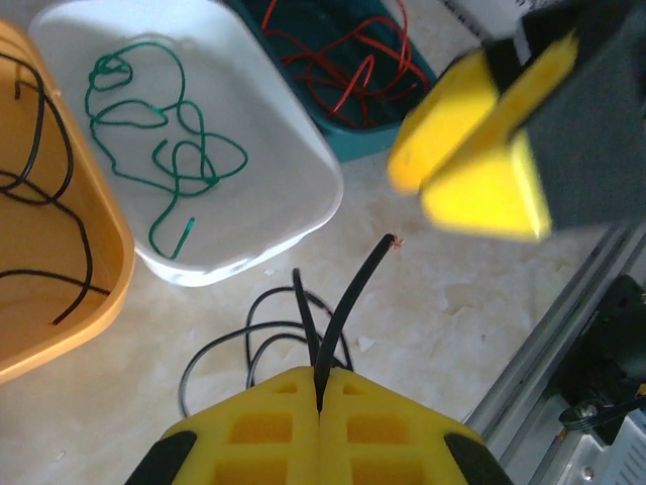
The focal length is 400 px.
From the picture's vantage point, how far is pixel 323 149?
31.0cm

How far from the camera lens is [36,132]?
0.882 feet

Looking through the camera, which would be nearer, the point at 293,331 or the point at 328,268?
the point at 293,331

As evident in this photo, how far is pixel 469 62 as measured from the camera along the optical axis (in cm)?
16.7

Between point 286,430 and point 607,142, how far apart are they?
0.113 m

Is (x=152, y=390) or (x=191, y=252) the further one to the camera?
(x=191, y=252)

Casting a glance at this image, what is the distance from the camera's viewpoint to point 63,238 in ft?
0.913

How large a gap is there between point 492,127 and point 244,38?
0.283 m

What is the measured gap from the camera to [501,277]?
0.398m

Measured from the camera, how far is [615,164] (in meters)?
0.111

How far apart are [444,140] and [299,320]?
189 mm

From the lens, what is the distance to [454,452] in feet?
0.194

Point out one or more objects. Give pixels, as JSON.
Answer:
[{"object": "black cable", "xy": [353, 289]}]

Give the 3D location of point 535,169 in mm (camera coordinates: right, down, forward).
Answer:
(61, -21, 111)

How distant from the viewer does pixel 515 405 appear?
1.122 ft

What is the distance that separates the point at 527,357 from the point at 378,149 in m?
0.240

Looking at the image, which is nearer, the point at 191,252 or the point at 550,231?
the point at 550,231

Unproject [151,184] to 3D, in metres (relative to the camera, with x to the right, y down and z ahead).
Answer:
(-0.132, -0.049, 0.318)
